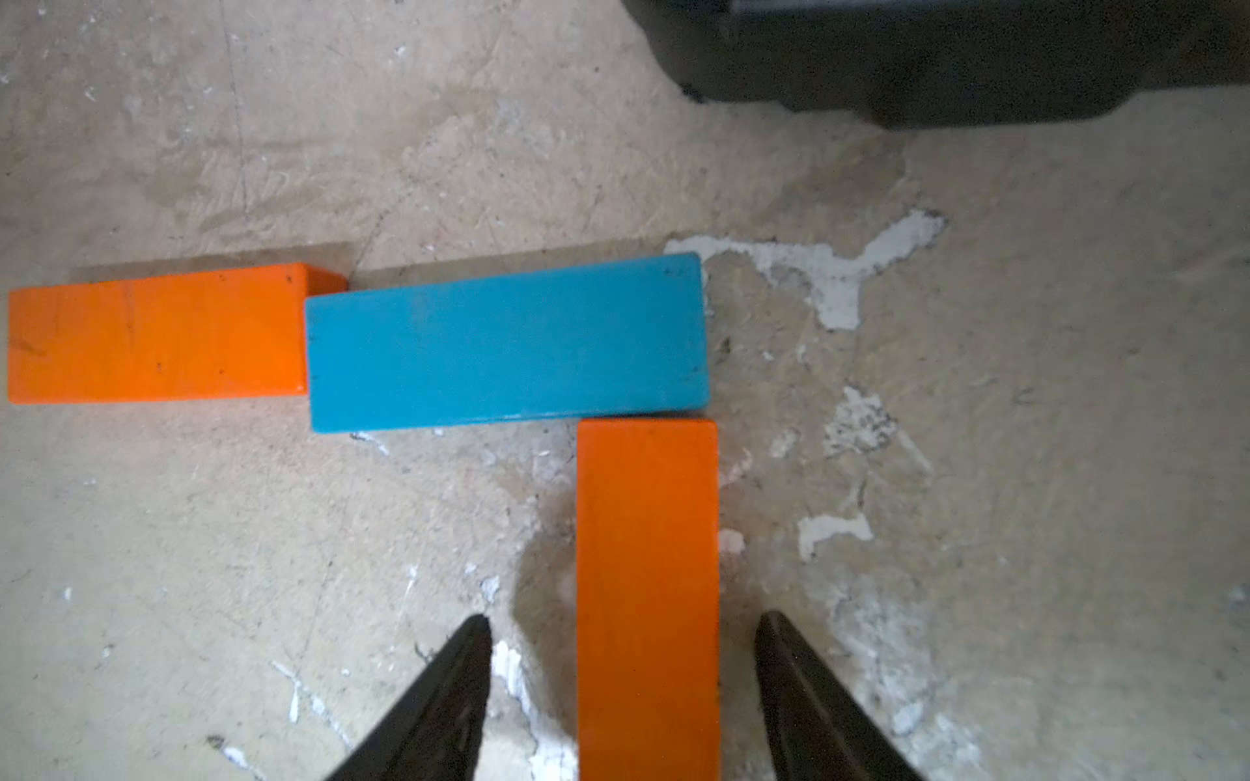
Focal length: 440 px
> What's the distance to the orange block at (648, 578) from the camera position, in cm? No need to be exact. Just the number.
9
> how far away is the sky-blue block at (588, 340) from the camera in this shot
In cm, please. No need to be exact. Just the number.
9
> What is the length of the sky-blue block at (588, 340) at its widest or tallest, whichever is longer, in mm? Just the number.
89
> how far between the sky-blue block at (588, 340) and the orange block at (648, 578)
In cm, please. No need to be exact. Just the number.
5
